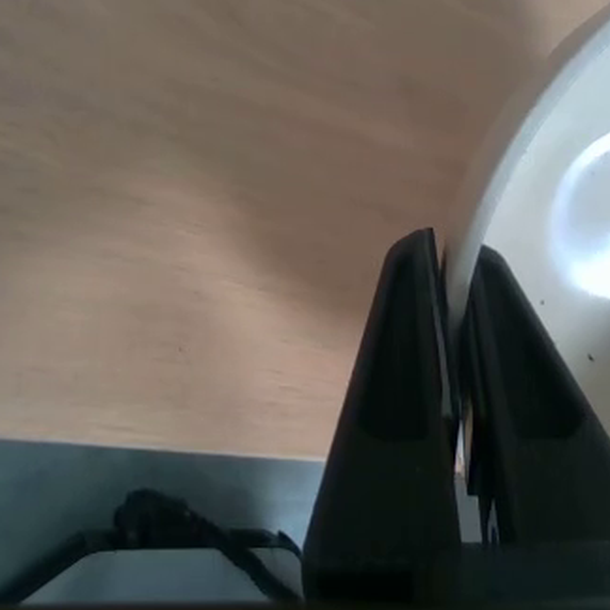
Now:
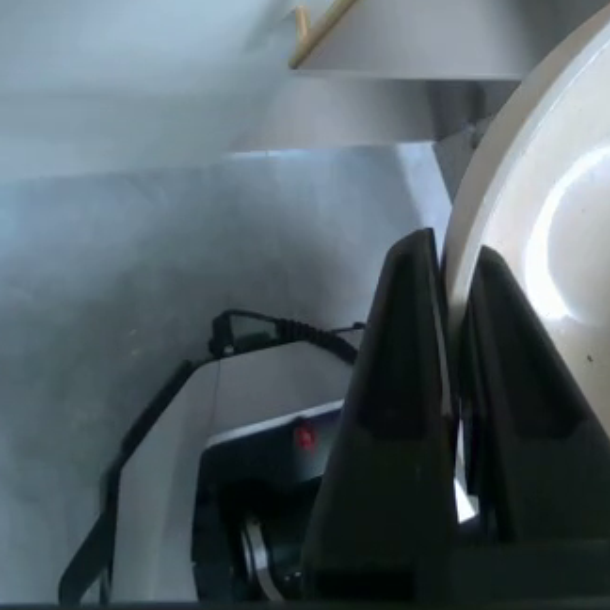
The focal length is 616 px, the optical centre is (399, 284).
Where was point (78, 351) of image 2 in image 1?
out of view
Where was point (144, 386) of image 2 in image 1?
[23, 548]
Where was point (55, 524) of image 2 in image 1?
out of view
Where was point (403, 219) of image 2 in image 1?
hidden
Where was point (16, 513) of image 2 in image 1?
out of view
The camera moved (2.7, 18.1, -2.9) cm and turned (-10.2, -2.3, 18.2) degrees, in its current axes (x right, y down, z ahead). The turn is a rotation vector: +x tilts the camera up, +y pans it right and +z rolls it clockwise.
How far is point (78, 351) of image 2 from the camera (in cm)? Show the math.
Same point in image 1: out of view, so can't triangulate
Depth by eye: about 85.7 cm
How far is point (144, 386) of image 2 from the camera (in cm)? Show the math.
Same point in image 1: (23, 548)
Lens distortion: too large to triangulate
Depth by eye: about 90.3 cm
